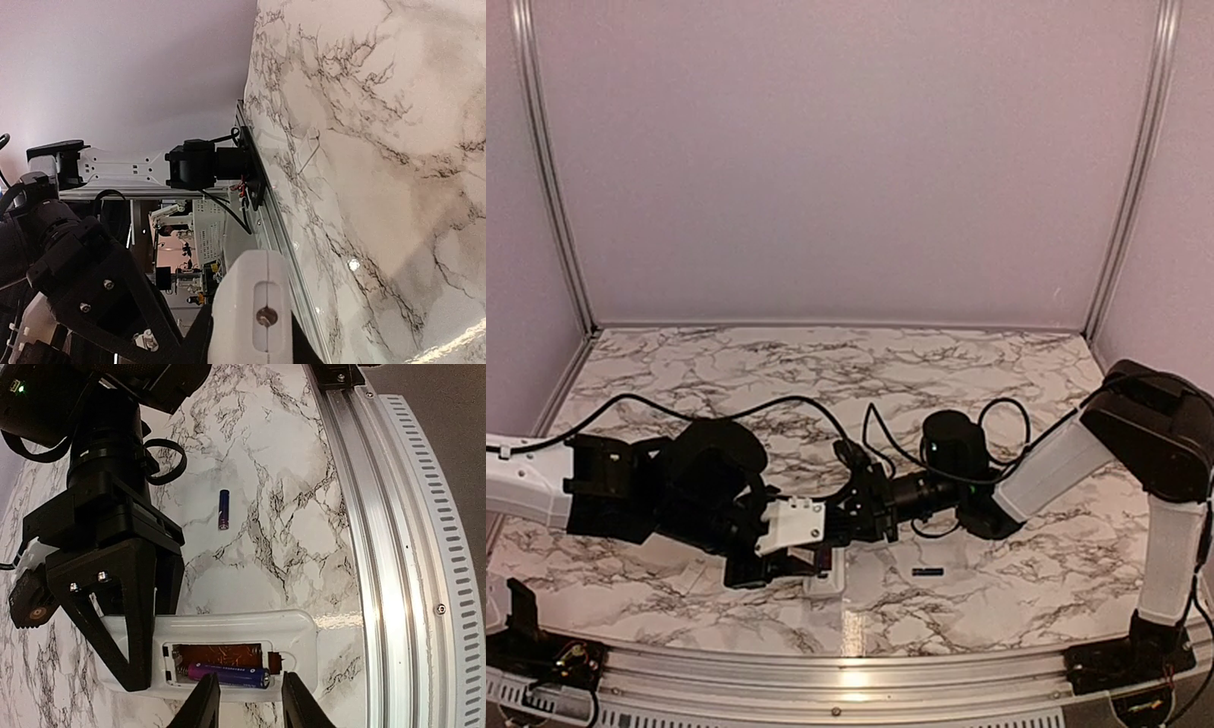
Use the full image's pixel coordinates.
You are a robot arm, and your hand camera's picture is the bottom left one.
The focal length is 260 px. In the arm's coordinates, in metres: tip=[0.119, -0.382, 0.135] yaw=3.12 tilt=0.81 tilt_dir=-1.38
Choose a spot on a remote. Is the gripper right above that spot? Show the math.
Remote: pixel (296, 633)
Spot straight below the gripper: (258, 679)
Error right in the picture ≈ 0.019 m
Error up in the picture ≈ 0.020 m
Picture right, in the arm's axes = (cos(yaw), sin(yaw)) = (cos(3.12), sin(3.12)) = (-1.000, 0.022)
Picture up, in the arm's axes = (-sin(yaw), cos(yaw)) = (-0.022, -1.000)
Move = error right × picture right + error up × picture up = 0.019 × (-1.000, 0.022) + 0.020 × (-0.022, -1.000) = (-0.019, -0.020) m
Goal = tip + move = (0.119, -0.382) + (-0.019, -0.020) = (0.100, -0.402) m
Distance to move = √((-0.019)² + (-0.020)²) = 0.028 m
Lined up (within 0.02 m)? 0.028 ≥ 0.02, so no
